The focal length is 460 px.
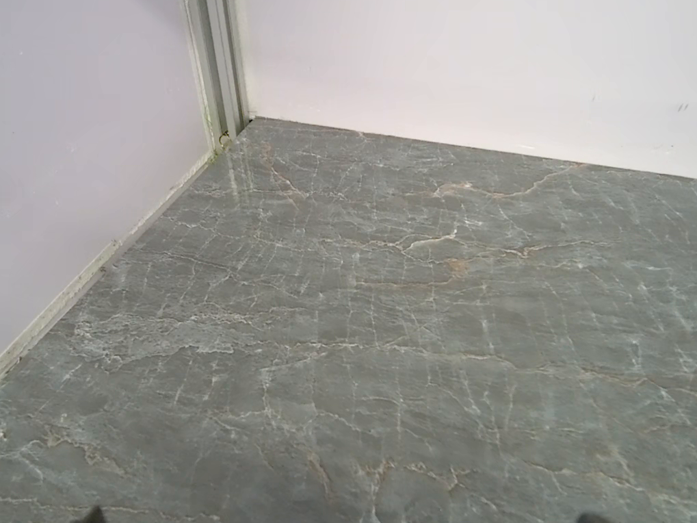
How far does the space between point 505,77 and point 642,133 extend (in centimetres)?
11.9

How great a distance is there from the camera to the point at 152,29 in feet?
1.216

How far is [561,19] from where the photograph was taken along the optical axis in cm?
37.2

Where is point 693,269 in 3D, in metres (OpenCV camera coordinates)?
(0.219, 0.005, 0.306)

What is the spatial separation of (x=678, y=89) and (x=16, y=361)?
19.32 inches

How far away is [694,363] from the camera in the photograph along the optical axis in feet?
0.824

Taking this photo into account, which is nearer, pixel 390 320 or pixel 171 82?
pixel 390 320

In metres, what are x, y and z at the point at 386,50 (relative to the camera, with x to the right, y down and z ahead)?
(0.032, -0.172, 0.417)

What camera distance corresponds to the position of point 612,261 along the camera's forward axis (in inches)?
12.19

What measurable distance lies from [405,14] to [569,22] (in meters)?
0.127

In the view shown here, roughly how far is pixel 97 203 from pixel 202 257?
0.095 meters

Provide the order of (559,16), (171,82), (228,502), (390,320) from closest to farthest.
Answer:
(228,502) → (390,320) → (559,16) → (171,82)

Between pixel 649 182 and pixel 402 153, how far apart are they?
0.194 meters

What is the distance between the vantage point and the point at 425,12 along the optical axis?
15.53 inches

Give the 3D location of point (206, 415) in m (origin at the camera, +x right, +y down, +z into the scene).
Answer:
(-0.070, 0.072, 0.223)

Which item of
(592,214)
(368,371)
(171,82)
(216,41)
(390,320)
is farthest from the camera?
(216,41)

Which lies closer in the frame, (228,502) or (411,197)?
(228,502)

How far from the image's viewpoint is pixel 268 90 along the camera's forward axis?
0.468 m

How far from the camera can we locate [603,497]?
198mm

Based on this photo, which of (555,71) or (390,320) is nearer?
(390,320)

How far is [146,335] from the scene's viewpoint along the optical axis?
0.260 metres

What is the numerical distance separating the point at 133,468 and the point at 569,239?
29.7 centimetres

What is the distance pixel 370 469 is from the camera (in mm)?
205
